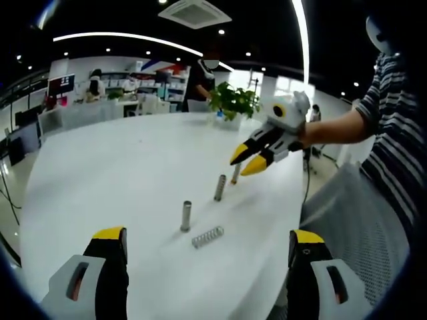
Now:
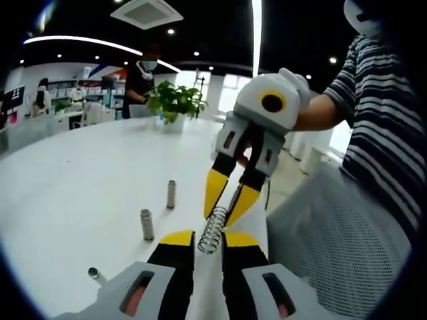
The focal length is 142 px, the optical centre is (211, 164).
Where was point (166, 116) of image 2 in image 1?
[226, 114]
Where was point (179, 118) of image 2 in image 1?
[237, 117]
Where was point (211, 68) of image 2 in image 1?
[263, 69]
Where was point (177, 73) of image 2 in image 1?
[230, 71]
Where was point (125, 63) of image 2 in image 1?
[178, 59]
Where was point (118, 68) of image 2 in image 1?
[170, 64]
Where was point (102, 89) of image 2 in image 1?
[156, 82]
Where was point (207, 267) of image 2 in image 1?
[256, 224]
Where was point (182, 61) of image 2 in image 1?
[235, 60]
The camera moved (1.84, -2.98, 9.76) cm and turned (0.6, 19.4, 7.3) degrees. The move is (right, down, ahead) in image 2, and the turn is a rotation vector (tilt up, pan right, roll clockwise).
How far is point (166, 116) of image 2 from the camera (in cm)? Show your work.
Match in image 1: (226, 114)
Lens distortion: too large to triangulate
Depth by eye ≈ 75.6 cm
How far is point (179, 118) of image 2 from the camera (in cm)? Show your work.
Match in image 1: (237, 117)
Lens distortion: small
With the camera's turn undone = (237, 117) rotated by (-0.6, -19.4, -7.3) degrees = (182, 119)
Disparity in x = 182 - 179 = 3 px, too small to triangulate
Depth by eye ≈ 80.1 cm
